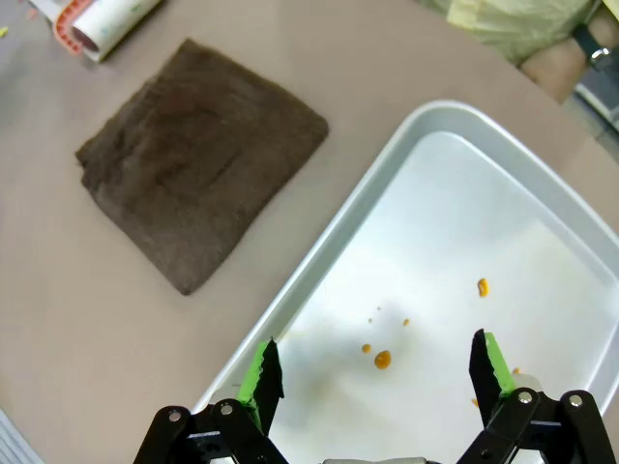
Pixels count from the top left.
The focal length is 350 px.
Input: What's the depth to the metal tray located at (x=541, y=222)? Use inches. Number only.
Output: 9.8
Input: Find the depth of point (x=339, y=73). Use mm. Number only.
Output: 271
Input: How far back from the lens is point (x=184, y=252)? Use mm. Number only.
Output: 241
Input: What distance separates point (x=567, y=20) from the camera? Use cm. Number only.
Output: 24.7
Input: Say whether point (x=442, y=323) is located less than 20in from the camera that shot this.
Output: Yes.
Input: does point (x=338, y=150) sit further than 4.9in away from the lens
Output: Yes.
